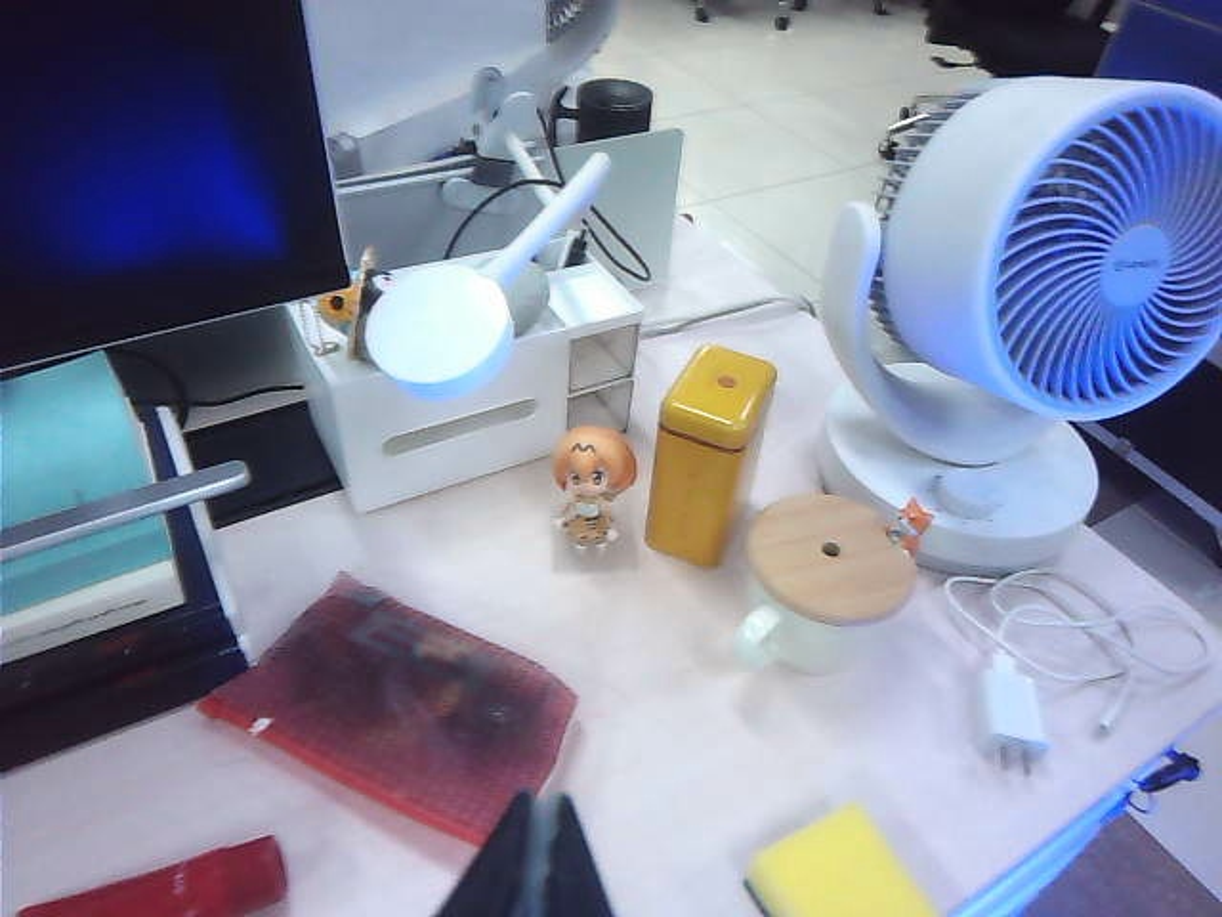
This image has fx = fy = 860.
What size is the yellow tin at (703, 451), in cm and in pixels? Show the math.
True size ≈ 15.1 cm
Opposite edges: (677, 554), (729, 351)
Size in pixels = √((729 - 677)² + (554 - 351)²) = 210 px
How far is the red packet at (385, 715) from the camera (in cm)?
47.6
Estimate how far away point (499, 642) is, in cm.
56.9
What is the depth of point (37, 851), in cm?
45.1
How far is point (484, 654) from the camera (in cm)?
51.6
